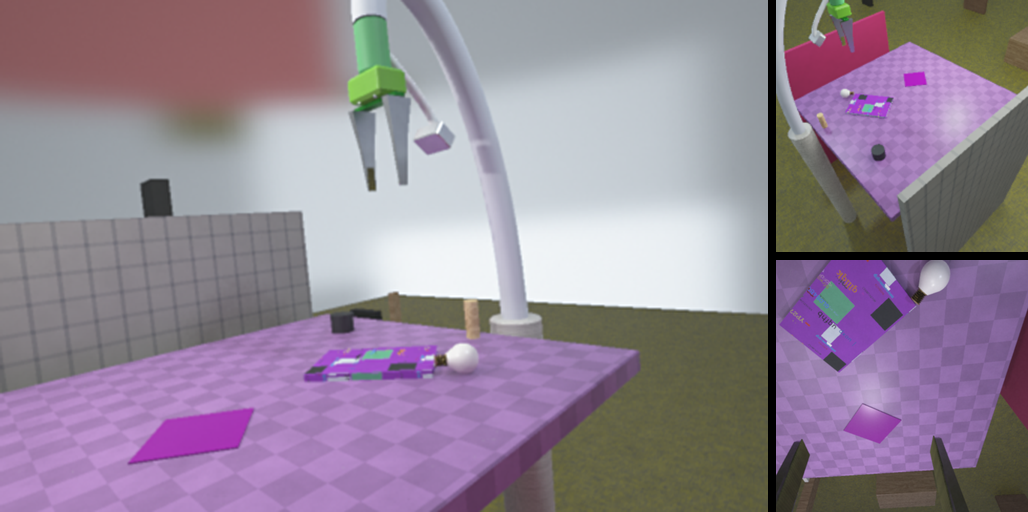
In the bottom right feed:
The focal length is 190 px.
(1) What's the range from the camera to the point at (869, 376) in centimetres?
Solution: Looks like 37.6 cm.
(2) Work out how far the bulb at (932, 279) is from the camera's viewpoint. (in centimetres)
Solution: That's 25.0 cm.
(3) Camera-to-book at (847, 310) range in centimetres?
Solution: 28.7 cm, roughly.
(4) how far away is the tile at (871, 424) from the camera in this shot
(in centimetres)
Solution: I'd say 45.5 cm.
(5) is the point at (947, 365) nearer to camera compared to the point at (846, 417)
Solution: yes
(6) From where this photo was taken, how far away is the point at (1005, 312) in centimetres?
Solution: Around 32.4 cm.
